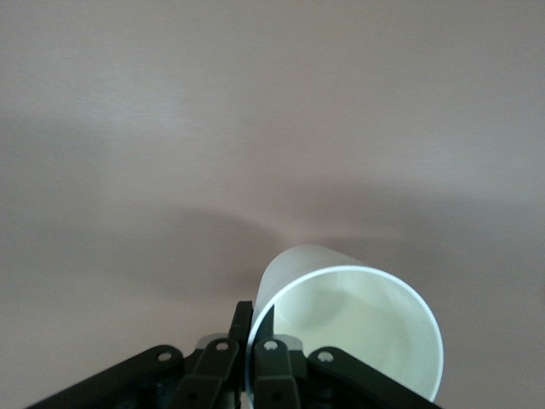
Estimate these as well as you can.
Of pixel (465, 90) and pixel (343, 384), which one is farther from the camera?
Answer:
pixel (465, 90)
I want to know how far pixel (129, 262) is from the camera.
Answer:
261 millimetres
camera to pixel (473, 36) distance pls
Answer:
239 millimetres
